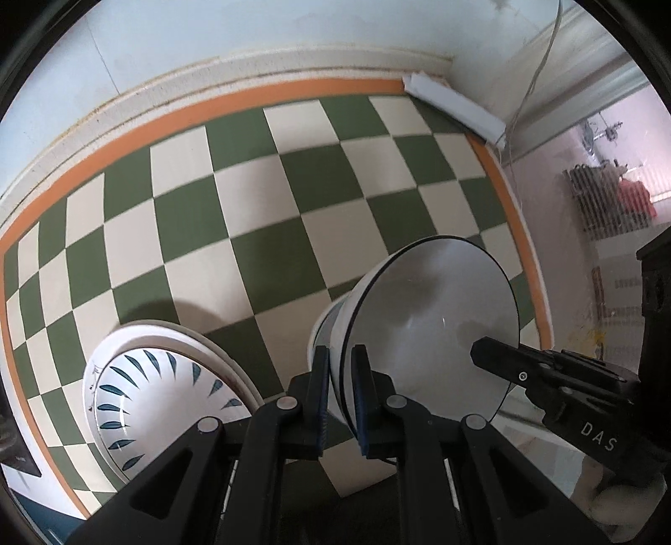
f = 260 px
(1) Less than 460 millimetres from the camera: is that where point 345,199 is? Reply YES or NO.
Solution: YES
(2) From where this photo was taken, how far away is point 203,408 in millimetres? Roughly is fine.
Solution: 186 millimetres
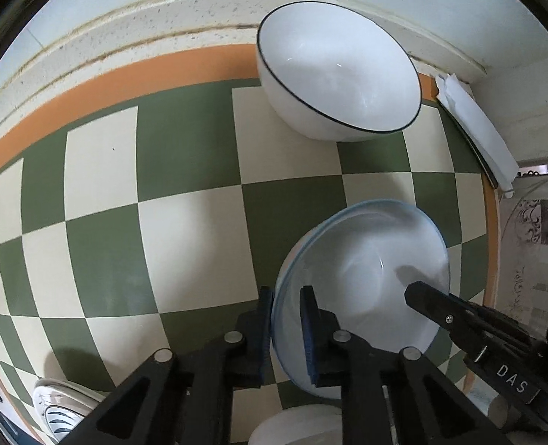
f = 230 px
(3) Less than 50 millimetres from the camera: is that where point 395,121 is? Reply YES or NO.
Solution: NO
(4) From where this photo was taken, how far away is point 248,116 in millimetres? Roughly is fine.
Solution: 148 millimetres
